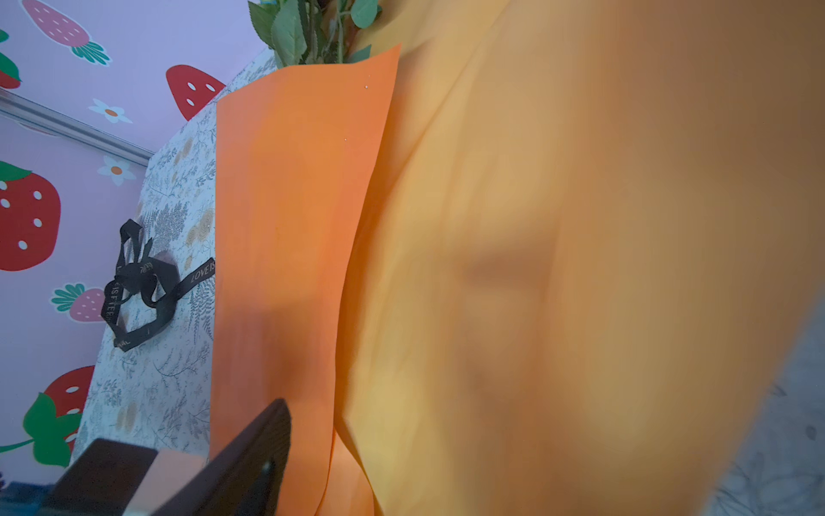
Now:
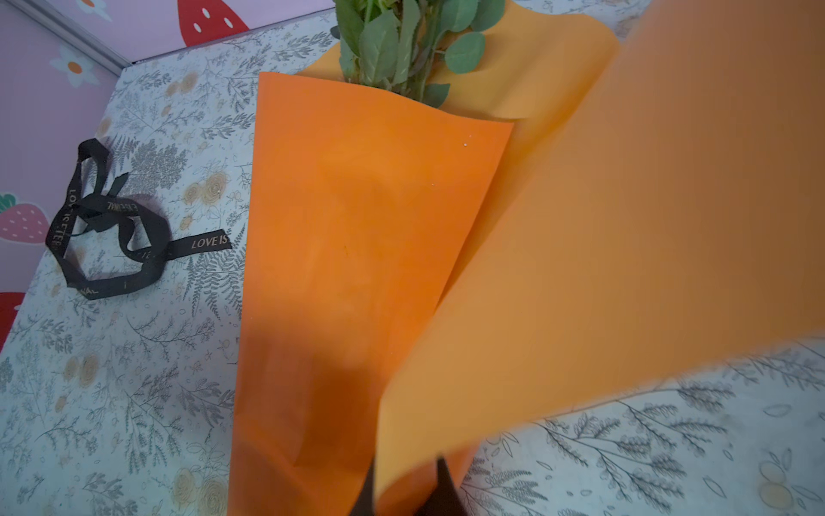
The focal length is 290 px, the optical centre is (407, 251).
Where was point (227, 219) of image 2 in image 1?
[215, 247]
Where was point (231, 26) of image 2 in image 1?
[213, 89]
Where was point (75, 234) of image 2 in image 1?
[122, 302]
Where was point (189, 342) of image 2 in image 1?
[193, 368]
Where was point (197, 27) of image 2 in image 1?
[190, 102]
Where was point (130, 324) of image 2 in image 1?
[155, 366]
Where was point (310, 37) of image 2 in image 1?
[263, 66]
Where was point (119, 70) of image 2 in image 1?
[147, 161]
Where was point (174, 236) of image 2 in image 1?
[181, 278]
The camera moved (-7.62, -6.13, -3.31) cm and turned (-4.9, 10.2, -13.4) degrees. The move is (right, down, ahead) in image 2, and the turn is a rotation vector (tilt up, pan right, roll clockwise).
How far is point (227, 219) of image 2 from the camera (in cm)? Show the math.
Same point in image 1: (215, 247)
Lens distortion: small
Corrected for the turn = (215, 247) rotated by (4.9, -10.2, 13.4) degrees = (138, 161)
Disparity in x = 138 − 227 = -89 px
Pixels from centre = 138 − 407 = -269 px
Depth = (focal length × move right − pixels from centre × move ahead) ÷ disparity = (290 × (-7.62) − (-269) × (-3.31)) ÷ (-89) = (-2209.8 − 890.39) ÷ (-89) = -3100.19 ÷ (-89) = 34.8 cm
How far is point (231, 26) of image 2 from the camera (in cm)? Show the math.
Same point in image 1: (213, 89)
Lens distortion: small, but non-square pixels can throw off triangulation
Depth ≈ 47.2 cm
